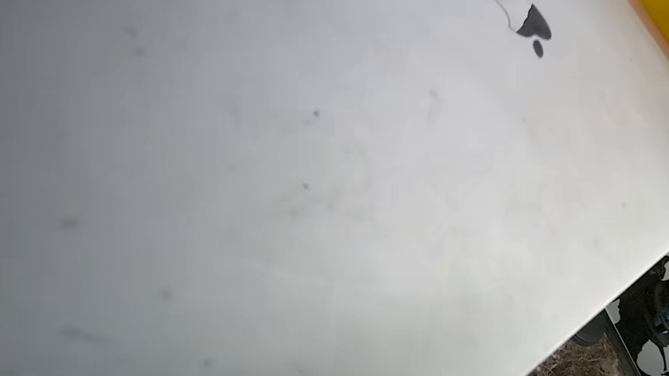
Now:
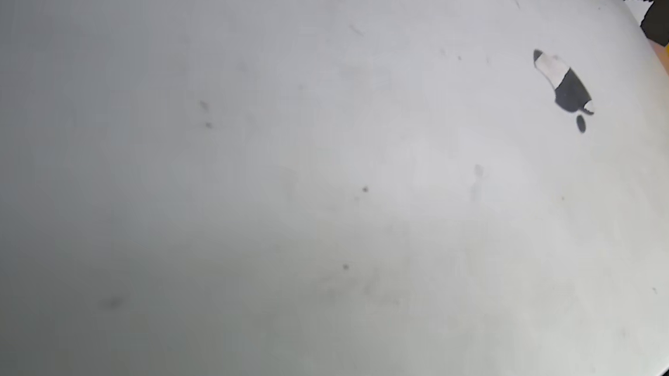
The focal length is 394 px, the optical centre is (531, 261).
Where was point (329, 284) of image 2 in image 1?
moved
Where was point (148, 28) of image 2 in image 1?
out of view
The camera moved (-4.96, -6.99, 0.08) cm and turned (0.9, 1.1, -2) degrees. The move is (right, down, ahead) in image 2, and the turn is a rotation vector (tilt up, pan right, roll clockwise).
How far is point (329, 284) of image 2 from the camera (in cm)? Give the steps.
In image 1: it moved, so can't triangulate
Depth by eye ≈ 6.8 cm
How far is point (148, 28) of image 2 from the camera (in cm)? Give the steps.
In image 1: out of view, so can't triangulate
Depth by eye ≈ 6.7 cm
